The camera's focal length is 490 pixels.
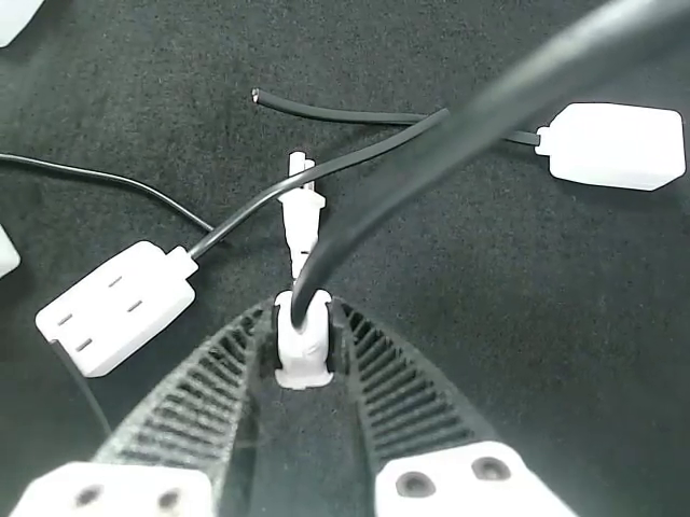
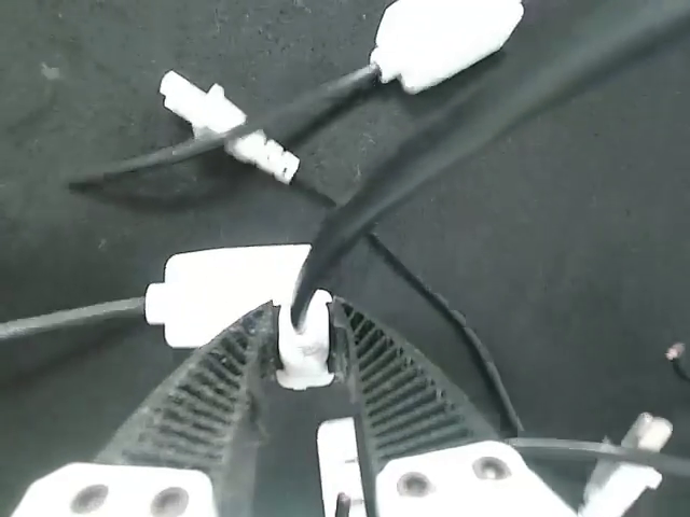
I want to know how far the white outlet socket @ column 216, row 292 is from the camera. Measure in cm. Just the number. 15.0
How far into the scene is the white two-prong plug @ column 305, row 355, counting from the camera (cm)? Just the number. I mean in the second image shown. 12.2
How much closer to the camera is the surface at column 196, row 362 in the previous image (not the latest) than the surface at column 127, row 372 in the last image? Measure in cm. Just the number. 6.7
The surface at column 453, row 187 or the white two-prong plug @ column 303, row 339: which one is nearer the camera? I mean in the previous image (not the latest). white two-prong plug @ column 303, row 339
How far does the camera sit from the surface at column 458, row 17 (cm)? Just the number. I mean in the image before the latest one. 23.0
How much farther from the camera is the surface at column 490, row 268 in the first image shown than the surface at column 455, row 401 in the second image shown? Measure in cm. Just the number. 10.9
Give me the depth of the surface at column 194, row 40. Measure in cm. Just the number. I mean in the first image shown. 22.5
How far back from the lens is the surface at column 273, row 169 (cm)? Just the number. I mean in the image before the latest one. 21.0
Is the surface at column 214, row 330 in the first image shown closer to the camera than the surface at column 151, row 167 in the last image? No
